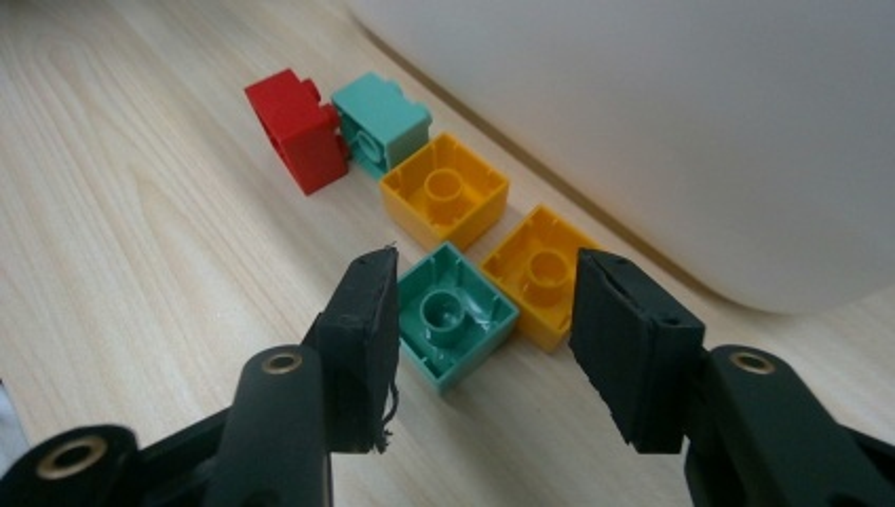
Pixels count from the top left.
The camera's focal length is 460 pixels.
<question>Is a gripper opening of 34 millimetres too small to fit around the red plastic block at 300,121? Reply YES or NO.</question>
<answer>NO</answer>
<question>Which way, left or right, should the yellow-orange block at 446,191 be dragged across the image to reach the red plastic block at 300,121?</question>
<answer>left</answer>
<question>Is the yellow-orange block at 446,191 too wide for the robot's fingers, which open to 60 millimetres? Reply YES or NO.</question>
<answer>NO</answer>
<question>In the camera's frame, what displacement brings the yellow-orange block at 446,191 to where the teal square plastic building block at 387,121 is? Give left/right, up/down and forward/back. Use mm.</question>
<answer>20 left, 23 up, 5 back</answer>
